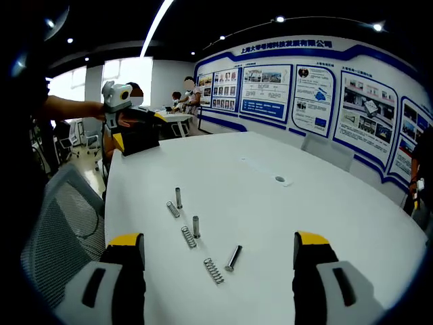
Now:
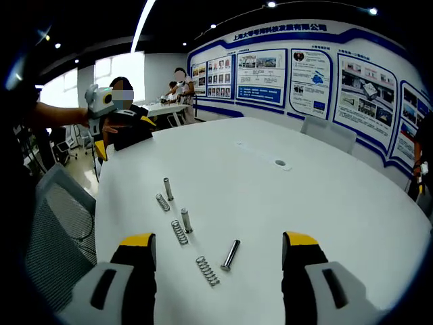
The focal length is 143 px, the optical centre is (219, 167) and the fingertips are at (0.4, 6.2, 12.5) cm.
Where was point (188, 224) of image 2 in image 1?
[197, 230]
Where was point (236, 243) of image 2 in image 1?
[239, 248]
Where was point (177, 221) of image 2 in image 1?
[186, 227]
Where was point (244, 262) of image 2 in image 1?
[246, 265]
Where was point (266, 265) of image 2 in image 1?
[269, 268]
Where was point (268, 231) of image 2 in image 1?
[268, 239]
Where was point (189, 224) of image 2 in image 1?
[198, 230]
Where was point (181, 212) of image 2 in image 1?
[193, 219]
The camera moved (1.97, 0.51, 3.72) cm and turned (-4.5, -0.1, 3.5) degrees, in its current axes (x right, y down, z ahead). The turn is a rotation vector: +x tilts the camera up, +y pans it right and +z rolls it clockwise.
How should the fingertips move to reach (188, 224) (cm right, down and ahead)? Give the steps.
Same point in image 1: (197, 230)
Lens distortion: too large to triangulate
Depth by eye ≈ 23.3 cm
Right of the camera ≈ -5.4 cm
Down from the camera ≈ 10.0 cm
From the fingertips = (right, down, depth) - fingertips = (-5.4, 10.0, 23.3) - (0.4, 6.2, 12.5) = (-5.8, 3.8, 10.8) cm
Would the fingertips close on that exact spot? no
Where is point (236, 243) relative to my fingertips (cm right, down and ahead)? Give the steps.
Same point in image 1: (239, 248)
Lens distortion: too large to triangulate
Depth by eye ≈ 21.8 cm
Right of the camera ≈ 3.0 cm
Down from the camera ≈ 12.9 cm
From the fingertips = (right, down, depth) - fingertips = (3.0, 12.9, 21.8) - (0.4, 6.2, 12.5) = (2.6, 6.7, 9.3) cm
Would the fingertips close on that exact spot? no
